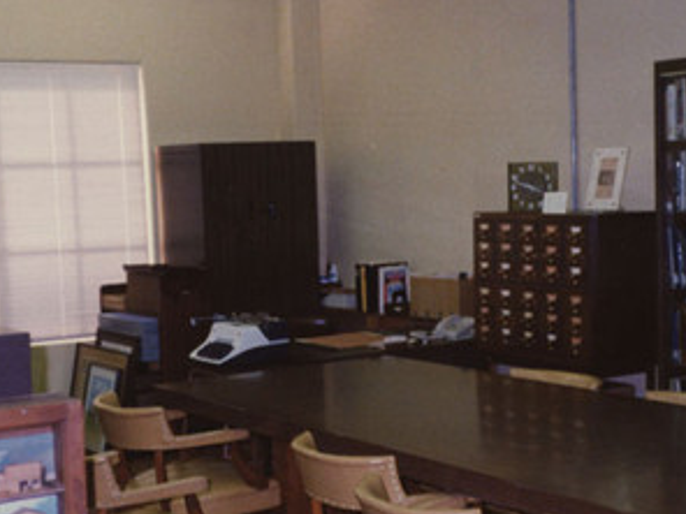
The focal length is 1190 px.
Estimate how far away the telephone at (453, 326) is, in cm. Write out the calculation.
Edges: (431, 331), (474, 331)
Actual size across the view ≈ 23.1 cm
Apparent size = 474 − 431 = 43 px
Depth = focal length × actual size / apparent size = 1190 × 23.1 / 43 = 639.3 cm
